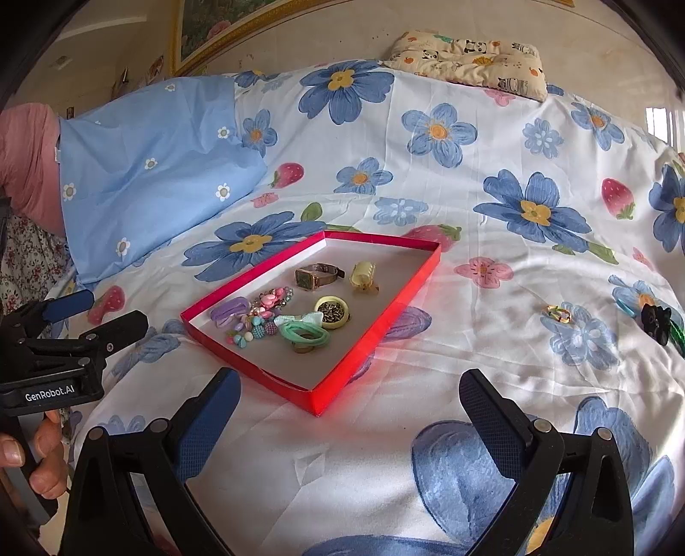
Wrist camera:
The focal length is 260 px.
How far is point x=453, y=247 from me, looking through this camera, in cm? 38.0 cm
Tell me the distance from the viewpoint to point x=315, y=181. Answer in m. 0.658 m
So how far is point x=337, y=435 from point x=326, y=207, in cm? 50.2 cm
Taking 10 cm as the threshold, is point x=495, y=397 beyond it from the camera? No
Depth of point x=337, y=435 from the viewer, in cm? 14.5 cm
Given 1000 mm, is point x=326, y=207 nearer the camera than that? Yes
